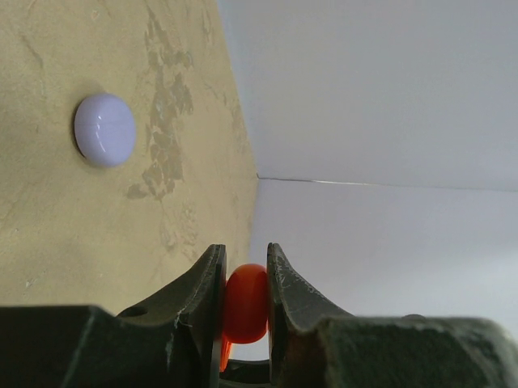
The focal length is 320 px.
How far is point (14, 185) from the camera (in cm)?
16.1
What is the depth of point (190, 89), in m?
0.384
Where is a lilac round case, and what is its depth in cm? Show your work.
Pixel: (105, 129)
Edge pixels: (105, 93), (105, 166)
Size in pixels = 166 - 93 = 73 px
True size: about 4.8 cm
Distance from the camera = focal length * true size / size in pixels = 320 * 4.8 / 73 = 21.0 cm
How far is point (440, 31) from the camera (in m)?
0.487
